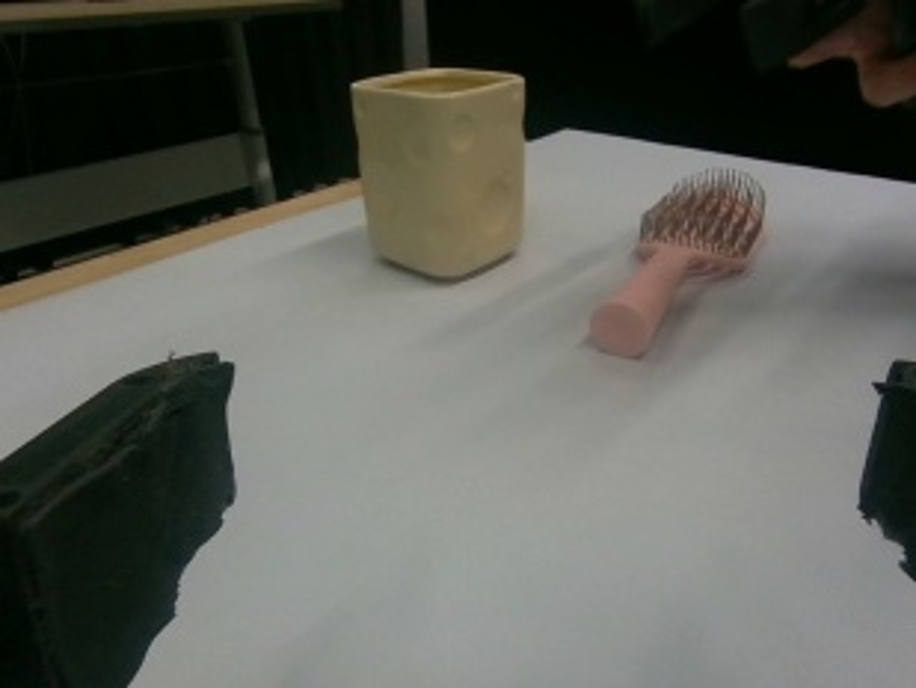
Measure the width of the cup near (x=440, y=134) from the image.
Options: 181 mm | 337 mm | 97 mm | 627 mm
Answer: 97 mm
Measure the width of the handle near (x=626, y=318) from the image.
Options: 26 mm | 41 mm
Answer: 26 mm
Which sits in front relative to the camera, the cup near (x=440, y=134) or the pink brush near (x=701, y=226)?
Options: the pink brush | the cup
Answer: the cup
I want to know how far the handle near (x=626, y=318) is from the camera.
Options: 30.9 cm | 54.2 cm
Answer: 30.9 cm
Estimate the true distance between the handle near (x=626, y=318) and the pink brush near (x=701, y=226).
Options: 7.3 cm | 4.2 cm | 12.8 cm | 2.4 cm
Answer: 12.8 cm
